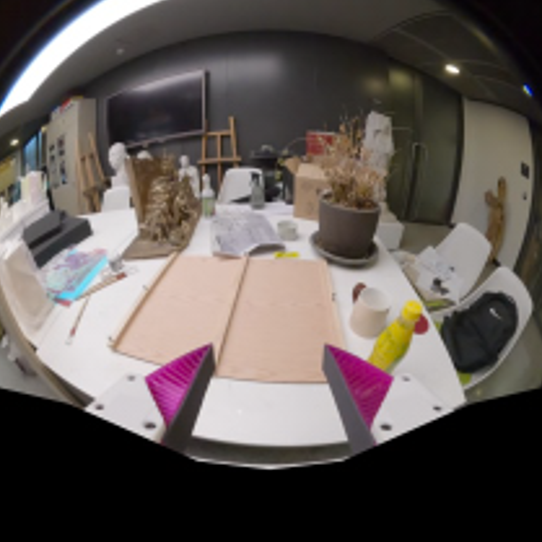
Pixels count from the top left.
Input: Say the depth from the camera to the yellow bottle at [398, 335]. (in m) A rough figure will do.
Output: Depth: 0.30 meters.
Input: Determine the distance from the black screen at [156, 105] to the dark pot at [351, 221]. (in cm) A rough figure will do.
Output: Straight line: 282 centimeters.
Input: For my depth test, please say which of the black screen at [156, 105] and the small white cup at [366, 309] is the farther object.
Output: The black screen is further away.
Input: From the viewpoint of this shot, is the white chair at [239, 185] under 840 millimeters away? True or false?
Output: False.
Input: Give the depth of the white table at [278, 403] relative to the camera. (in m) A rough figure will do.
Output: Roughly 0.38 meters.
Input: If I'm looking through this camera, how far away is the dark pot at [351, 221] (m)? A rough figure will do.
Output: Around 0.69 meters.
